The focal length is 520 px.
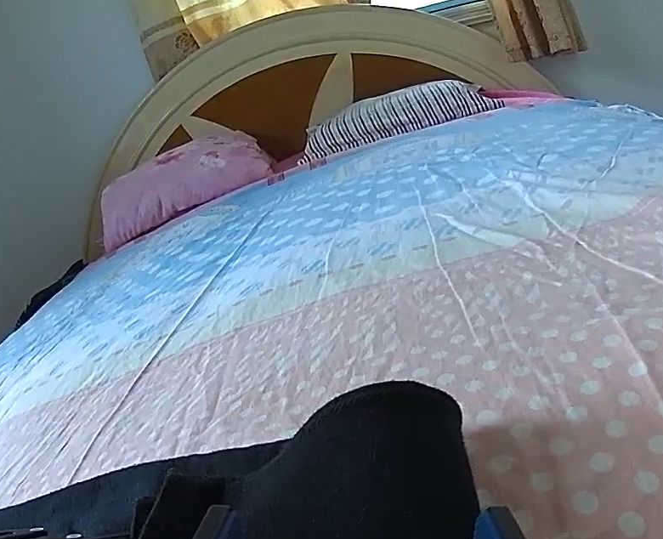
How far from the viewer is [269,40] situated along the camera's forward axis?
1.766 metres

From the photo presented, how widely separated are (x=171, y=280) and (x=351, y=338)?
53.4 cm

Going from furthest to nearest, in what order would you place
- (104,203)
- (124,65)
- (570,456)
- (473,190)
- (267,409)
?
(124,65)
(104,203)
(473,190)
(267,409)
(570,456)

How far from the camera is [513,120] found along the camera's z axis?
3.673 feet

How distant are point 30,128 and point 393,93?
1.525 meters

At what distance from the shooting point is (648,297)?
0.866 feet

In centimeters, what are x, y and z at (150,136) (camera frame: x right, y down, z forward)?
(-69.3, -54.0, 191.0)

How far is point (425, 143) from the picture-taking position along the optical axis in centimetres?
116.5

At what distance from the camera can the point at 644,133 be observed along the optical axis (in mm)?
696

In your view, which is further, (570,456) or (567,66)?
(567,66)

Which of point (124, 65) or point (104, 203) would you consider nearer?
point (104, 203)

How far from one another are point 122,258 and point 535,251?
1.192 m

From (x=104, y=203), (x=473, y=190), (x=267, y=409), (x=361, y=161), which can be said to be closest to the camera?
(x=267, y=409)

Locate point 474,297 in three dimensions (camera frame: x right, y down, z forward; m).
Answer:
(0.100, 0.018, 0.359)

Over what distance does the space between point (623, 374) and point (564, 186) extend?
38.1cm

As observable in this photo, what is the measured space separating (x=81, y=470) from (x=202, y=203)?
4.129 feet

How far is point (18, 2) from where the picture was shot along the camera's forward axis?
1.765m

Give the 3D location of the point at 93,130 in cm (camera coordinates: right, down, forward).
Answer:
(-96.6, -61.2, 195.4)

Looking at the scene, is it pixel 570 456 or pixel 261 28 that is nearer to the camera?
pixel 570 456

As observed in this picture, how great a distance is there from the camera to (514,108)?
133.1 centimetres

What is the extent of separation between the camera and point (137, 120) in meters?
1.892

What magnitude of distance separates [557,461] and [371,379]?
0.134 metres

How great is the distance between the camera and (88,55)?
1.856 metres
